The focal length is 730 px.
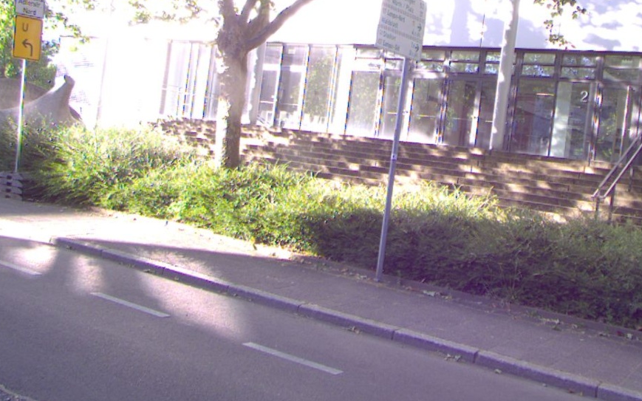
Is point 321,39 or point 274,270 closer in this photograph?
point 274,270

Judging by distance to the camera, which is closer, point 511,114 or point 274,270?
point 274,270

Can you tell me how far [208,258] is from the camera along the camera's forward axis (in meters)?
9.88

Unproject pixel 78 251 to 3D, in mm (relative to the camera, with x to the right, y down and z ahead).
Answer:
(-3129, 633, 9860)

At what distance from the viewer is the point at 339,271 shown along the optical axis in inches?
385

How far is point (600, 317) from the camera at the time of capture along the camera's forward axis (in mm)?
7981

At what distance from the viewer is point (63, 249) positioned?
1002cm

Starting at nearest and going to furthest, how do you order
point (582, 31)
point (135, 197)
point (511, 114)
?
point (135, 197) → point (582, 31) → point (511, 114)

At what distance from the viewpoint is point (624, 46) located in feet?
65.2

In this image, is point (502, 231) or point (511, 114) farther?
point (511, 114)

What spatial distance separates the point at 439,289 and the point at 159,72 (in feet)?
81.1

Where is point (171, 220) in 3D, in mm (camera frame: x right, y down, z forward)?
(-2367, 295, 11938)

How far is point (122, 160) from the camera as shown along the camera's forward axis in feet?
42.9

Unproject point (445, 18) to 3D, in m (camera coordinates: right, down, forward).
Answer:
(4.08, -5.71, 23.27)

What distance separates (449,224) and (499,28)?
1401 centimetres

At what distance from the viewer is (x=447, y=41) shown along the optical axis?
23.2 metres

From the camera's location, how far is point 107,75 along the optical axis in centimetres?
2734

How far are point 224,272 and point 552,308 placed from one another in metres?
3.94

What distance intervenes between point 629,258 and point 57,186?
9566 millimetres

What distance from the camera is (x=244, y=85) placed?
40.1ft

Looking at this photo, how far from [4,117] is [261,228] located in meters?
8.15

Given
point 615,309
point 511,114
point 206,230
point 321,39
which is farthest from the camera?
point 321,39

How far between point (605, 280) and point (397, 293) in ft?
7.89
